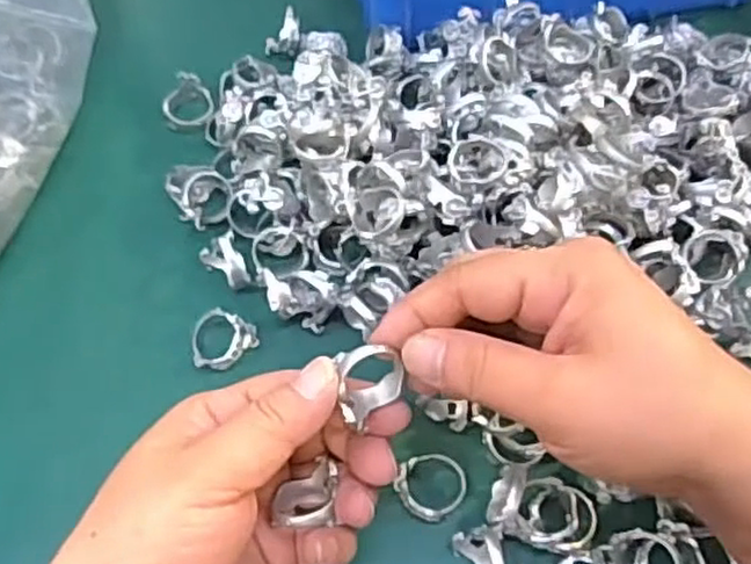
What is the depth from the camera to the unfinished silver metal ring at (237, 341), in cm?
34.8
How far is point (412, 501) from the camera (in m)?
0.311
